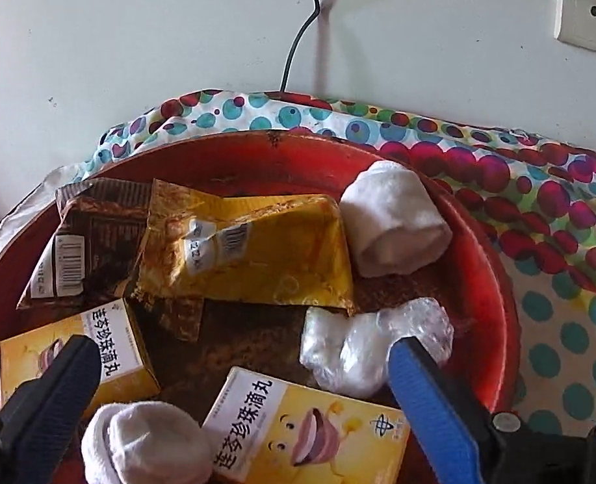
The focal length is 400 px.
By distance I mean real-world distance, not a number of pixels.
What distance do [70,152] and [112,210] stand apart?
56.0 cm

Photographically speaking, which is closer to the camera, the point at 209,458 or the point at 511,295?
the point at 209,458

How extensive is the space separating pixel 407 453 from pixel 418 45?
0.376 metres

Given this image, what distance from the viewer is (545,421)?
0.174 meters

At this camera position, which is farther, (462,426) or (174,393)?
(174,393)

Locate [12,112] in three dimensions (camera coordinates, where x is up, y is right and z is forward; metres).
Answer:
(0.264, -0.577, 0.632)

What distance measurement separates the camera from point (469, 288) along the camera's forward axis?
0.743 feet

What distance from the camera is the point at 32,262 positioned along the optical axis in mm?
247

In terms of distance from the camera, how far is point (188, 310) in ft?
0.771

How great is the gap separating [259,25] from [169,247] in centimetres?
32.8

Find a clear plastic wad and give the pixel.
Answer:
(373, 342)

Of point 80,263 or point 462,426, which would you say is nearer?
point 462,426

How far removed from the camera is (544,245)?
0.862ft

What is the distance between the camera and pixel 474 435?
0.234 ft

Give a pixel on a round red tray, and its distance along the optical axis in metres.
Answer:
[484,269], 0.212 metres

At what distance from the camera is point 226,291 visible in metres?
0.216

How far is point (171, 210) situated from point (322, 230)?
0.091 meters

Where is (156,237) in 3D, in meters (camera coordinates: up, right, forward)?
(0.002, -0.074, 0.201)

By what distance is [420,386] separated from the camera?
9.5 cm
